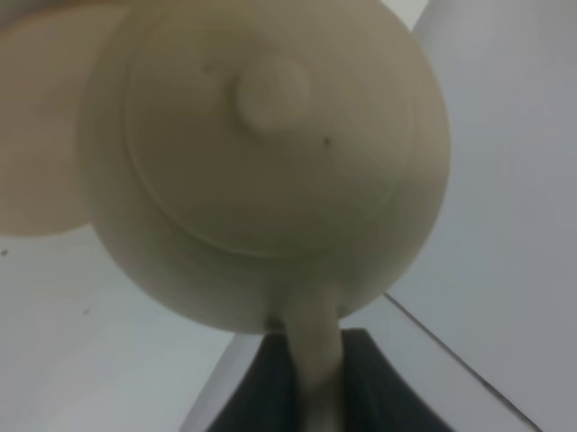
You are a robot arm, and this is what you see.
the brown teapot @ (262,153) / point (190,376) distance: 48.0 centimeters
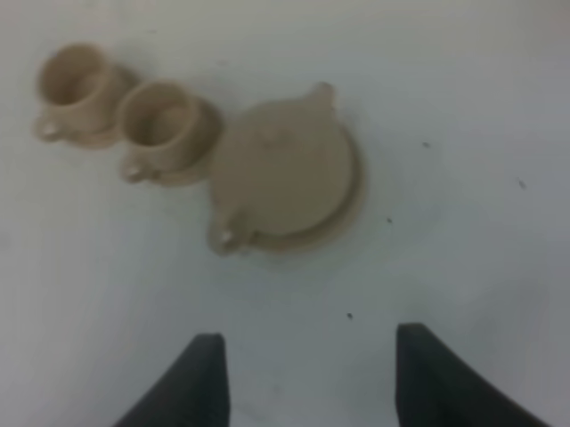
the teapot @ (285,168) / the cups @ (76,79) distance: 19.2 centimeters
